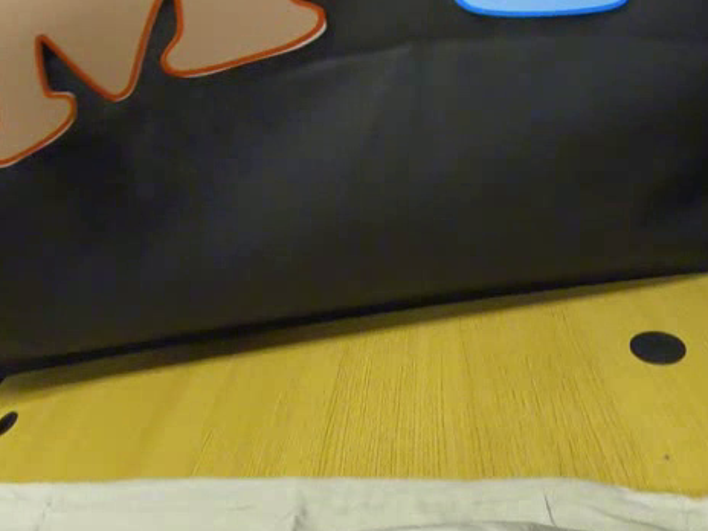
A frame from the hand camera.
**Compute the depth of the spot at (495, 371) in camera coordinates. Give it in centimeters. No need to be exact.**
44 cm.

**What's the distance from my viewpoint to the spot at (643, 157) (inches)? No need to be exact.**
17 in.

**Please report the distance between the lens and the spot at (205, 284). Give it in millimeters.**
522 mm.

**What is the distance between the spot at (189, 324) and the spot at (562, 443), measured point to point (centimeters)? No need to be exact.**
43 cm.

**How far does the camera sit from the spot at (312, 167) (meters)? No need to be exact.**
0.46 m.

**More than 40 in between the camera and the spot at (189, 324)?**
No.

